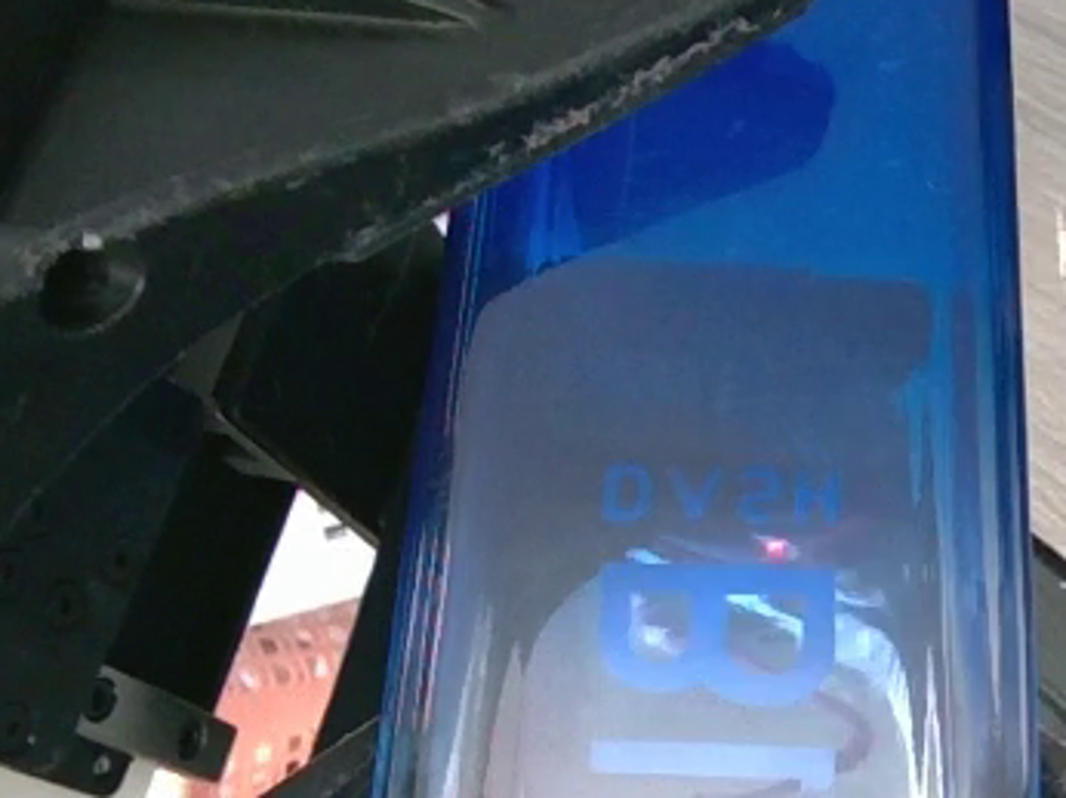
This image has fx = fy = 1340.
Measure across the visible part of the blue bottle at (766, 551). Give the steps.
Real size ≈ 5.8 cm
Opposite edges: (411, 551), (1024, 551)
Size in pixels = 1024 − 411 = 613 px
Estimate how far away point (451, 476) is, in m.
0.129
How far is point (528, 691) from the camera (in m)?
0.119
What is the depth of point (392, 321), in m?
0.200
